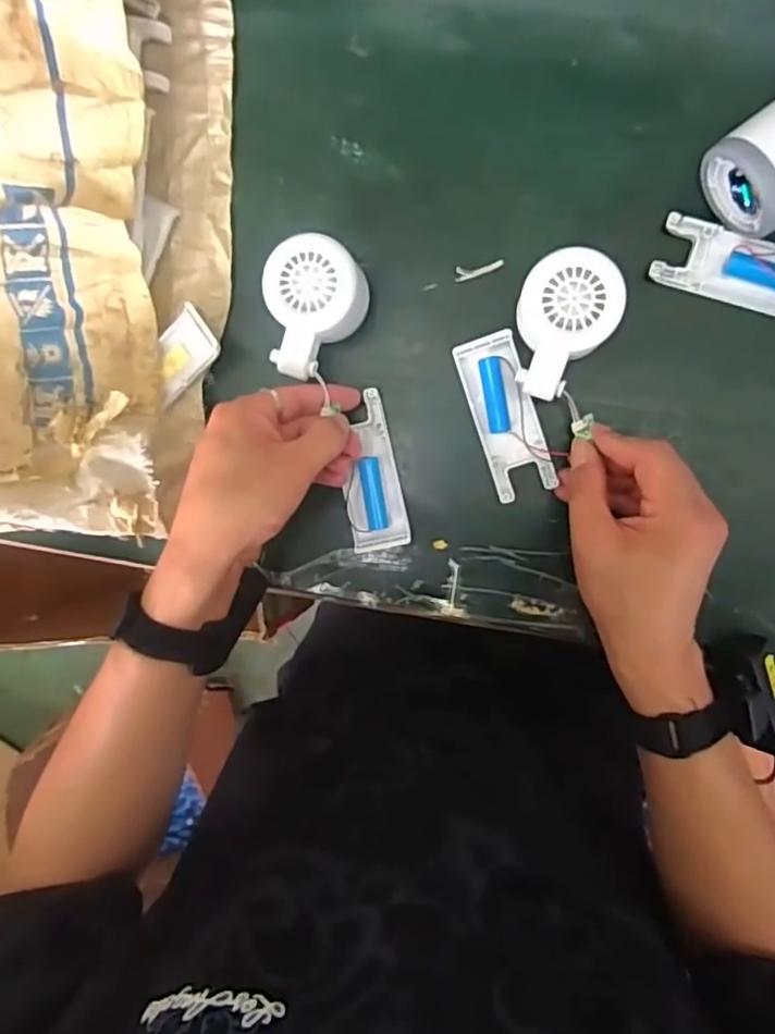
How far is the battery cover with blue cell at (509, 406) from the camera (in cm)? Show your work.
Endpoints: (495, 332), (546, 490)
Actual size: about 10.6 cm
Size in pixels = sqrt((546 - 495)^2 + (490 - 332)^2) = 166 px
Focal length: about 660 px
Depth = focal length * actual size / size in pixels = 660 * 10.6 / 166 = 42.1 cm
